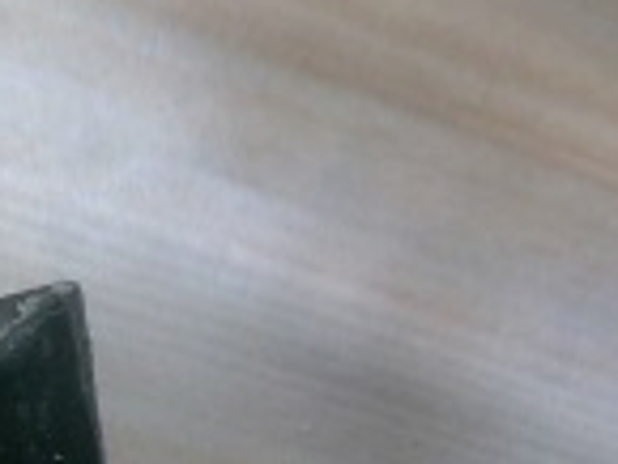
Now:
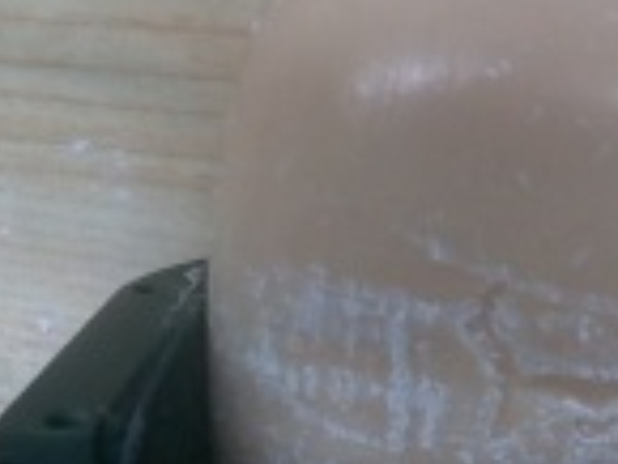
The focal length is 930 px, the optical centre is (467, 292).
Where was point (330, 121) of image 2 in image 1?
out of view
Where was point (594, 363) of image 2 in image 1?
out of view
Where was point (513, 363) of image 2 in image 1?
out of view
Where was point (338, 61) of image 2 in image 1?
out of view
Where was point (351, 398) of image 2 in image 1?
out of view
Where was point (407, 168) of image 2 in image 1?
out of view
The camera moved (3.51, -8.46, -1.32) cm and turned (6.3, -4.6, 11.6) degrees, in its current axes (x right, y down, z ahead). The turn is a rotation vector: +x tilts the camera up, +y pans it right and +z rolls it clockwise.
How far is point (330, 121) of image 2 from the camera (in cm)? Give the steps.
Match in image 1: out of view, so can't triangulate
Depth by eye ≈ 6.9 cm
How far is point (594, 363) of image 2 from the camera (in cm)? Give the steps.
Match in image 1: out of view, so can't triangulate
Depth by eye ≈ 7.2 cm
